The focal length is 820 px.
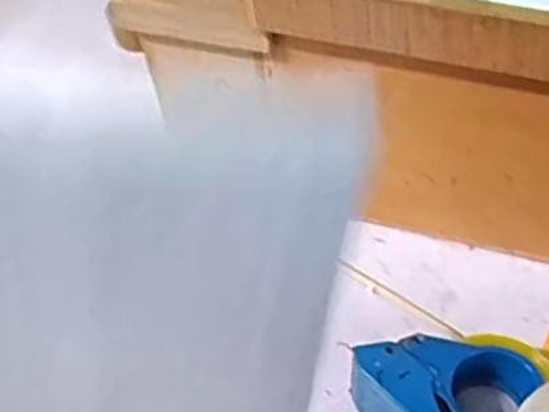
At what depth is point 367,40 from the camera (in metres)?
0.63

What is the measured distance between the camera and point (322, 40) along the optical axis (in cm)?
63.9

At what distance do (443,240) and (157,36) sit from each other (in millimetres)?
324

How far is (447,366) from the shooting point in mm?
635

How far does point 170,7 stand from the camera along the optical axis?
68.9 centimetres

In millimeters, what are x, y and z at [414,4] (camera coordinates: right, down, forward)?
(101, -146, 585)

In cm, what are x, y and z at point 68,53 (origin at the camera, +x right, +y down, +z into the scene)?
(-25.7, -19.4, 109.1)

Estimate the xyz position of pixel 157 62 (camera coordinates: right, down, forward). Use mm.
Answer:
(-104, -130, 769)

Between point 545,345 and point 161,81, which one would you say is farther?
point 161,81

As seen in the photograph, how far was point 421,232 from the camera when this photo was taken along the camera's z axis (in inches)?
30.92

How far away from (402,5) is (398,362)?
27.2 centimetres

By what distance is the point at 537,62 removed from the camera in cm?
57.3

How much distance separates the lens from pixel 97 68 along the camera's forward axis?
1.06 metres

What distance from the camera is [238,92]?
76.2cm

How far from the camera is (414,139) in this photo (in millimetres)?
719

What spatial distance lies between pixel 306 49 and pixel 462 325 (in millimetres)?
278

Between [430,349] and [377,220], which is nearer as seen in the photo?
[430,349]

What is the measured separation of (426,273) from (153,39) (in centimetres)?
32.6

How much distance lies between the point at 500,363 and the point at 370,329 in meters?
0.12

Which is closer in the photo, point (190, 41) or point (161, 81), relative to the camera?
point (190, 41)

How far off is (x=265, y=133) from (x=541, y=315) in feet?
1.00
